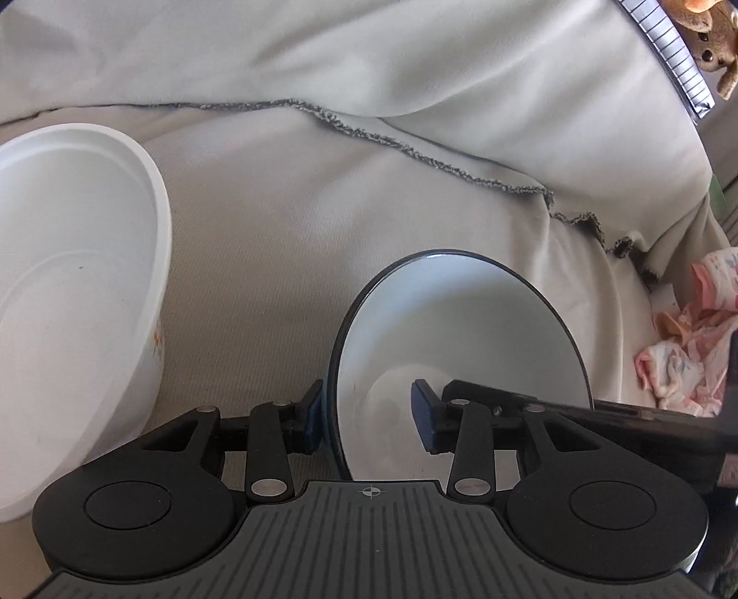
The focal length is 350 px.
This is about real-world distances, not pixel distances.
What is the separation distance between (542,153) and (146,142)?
0.393m

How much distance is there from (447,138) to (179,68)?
0.268m

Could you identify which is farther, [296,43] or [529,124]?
[529,124]

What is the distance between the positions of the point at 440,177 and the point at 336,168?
107 millimetres

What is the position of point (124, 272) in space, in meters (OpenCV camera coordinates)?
(-0.129, -0.016, 0.148)

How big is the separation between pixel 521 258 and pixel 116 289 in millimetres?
309

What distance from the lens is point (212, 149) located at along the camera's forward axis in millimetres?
202

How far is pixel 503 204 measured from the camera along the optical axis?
13.04 inches

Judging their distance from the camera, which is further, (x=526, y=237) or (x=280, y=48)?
(x=526, y=237)

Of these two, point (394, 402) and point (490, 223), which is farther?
point (490, 223)

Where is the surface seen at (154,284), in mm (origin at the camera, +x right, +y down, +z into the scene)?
(-59, -5, 81)

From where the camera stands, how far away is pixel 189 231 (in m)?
0.174

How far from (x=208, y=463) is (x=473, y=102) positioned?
349mm

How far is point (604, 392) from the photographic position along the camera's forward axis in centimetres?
25.8

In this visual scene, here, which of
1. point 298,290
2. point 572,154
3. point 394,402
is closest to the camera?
point 394,402

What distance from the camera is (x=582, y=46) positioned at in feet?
0.743

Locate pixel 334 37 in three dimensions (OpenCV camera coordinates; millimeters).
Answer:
(-29, -217, 219)

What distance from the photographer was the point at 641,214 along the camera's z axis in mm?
445

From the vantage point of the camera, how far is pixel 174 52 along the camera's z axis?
0.642ft

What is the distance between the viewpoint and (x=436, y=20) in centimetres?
21.4

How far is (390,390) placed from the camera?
0.559 ft

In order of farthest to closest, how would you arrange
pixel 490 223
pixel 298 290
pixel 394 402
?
pixel 490 223, pixel 298 290, pixel 394 402

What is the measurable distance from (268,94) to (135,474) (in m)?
0.278
